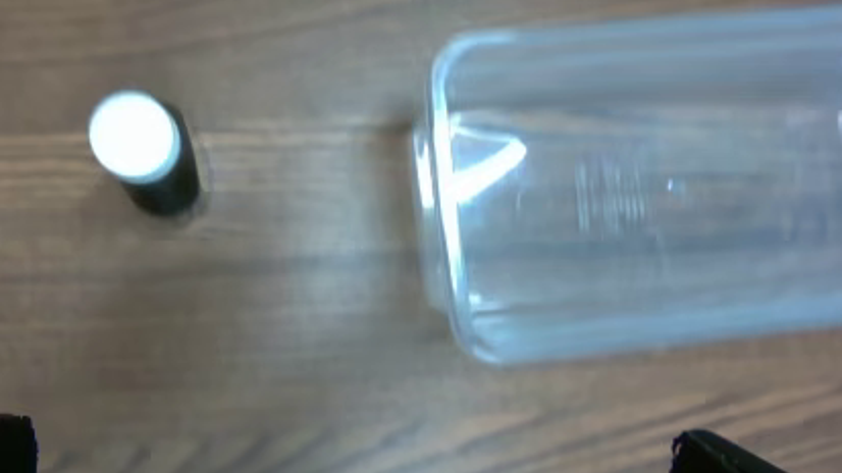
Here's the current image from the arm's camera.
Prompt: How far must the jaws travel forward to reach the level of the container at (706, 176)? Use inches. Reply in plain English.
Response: The forward offset of the container at (706, 176) from the gripper's fingertips along the approach axis is 11.0 in.

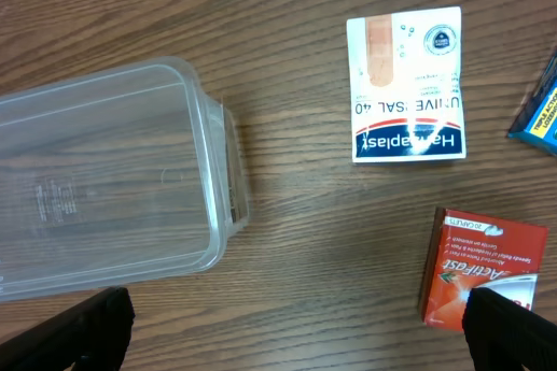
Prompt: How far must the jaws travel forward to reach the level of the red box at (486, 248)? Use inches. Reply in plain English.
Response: The forward offset of the red box at (486, 248) from the gripper's fingertips along the approach axis is 5.2 in.

